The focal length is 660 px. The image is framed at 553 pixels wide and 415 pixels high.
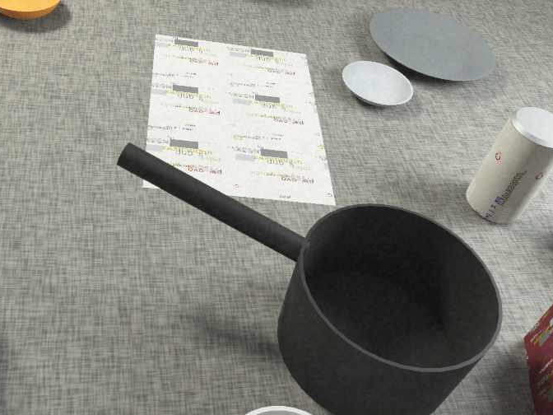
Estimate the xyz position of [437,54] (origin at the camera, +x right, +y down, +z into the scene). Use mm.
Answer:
(240, -228, 1002)

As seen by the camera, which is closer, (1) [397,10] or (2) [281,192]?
(2) [281,192]

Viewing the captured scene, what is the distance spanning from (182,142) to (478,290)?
35.7cm

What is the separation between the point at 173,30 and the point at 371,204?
453 mm

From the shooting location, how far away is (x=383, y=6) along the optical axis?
1085mm

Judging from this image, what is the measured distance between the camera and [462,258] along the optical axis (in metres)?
0.594

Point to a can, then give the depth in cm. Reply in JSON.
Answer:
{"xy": [518, 165], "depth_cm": 70.5}

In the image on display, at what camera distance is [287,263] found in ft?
2.149

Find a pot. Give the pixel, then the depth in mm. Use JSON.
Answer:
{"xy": [367, 295], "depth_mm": 644}

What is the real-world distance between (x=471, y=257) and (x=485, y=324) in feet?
0.195

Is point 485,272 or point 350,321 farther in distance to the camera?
point 350,321

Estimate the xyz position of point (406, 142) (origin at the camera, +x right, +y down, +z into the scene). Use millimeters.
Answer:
(162, -81, 837)

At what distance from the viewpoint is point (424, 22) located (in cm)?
104.4

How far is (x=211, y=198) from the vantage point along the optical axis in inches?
21.31

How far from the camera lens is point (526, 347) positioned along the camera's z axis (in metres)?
0.643

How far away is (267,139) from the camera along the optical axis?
2.570 feet

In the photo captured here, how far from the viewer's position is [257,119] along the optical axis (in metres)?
0.806

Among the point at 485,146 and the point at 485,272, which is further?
the point at 485,146

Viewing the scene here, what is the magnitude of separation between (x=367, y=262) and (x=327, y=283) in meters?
0.045
